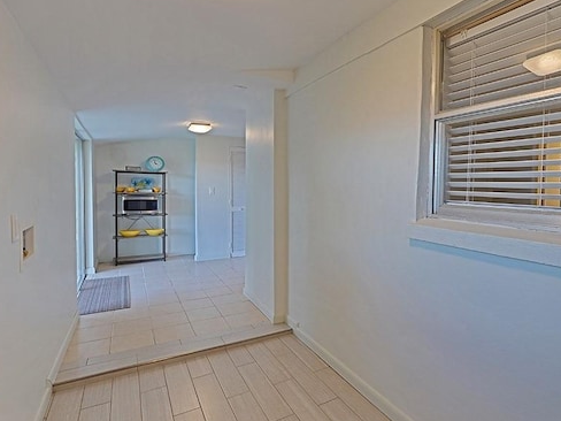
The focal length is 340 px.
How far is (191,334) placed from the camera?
10.2 ft

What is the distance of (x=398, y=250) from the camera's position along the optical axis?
1.80 metres

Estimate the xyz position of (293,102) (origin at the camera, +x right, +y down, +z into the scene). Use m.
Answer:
(0.12, -0.93, 2.95)

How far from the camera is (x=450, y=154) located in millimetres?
1614

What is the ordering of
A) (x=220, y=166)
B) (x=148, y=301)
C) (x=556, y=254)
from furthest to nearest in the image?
(x=220, y=166) → (x=148, y=301) → (x=556, y=254)

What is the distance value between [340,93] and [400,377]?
5.72ft

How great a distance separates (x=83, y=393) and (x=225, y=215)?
4.10 metres

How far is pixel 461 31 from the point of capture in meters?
1.52

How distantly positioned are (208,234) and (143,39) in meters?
4.35

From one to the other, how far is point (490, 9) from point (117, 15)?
71.0 inches

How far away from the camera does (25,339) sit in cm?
188

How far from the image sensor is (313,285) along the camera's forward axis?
107 inches

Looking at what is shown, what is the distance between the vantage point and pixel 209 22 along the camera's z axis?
1.91 metres

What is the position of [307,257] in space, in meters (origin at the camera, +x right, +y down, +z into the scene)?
(0.23, 0.38, 2.81)

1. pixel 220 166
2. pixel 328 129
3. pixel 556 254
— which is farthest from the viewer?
pixel 220 166

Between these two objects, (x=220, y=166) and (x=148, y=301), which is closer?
(x=148, y=301)

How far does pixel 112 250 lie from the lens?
645 cm

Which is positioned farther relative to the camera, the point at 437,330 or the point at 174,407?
the point at 174,407

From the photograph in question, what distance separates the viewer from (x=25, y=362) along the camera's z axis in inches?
73.2

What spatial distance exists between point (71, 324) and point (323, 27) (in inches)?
123

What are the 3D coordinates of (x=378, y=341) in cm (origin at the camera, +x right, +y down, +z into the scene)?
(58, 76, 198)

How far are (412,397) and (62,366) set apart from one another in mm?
2351

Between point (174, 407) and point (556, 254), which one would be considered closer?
point (556, 254)
